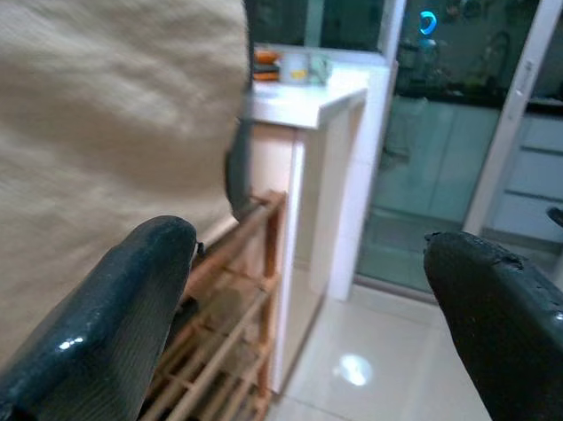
**Question:** Estimate how far from the lens the wooden rack at (239, 290) is.
**Answer:** 63.7cm

**Question:** Less than 10cm from the camera: is that where the cloth at (114, 113) is?
**Answer:** no

**Question:** Point (321, 388): less than 130cm from camera?
**Answer:** yes

**Question:** What's the range from the camera to point (129, 107)?
**Answer:** 26.6cm

**Question:** How far away from the viewer does the cup at (297, 66) sit?
**Answer:** 88.6cm

